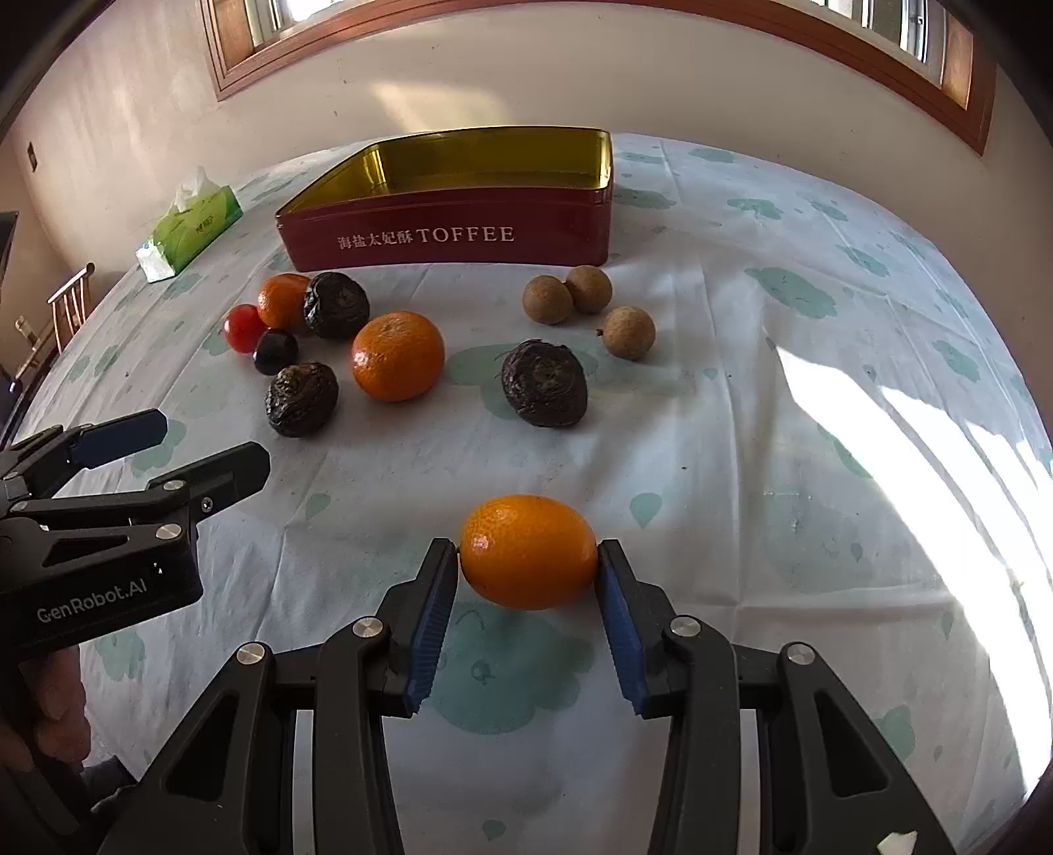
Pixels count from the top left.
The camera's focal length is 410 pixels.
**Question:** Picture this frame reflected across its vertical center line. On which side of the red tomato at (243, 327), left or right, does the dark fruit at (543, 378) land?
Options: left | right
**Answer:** left

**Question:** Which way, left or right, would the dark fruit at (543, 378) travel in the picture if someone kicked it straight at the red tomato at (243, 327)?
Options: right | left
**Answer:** left

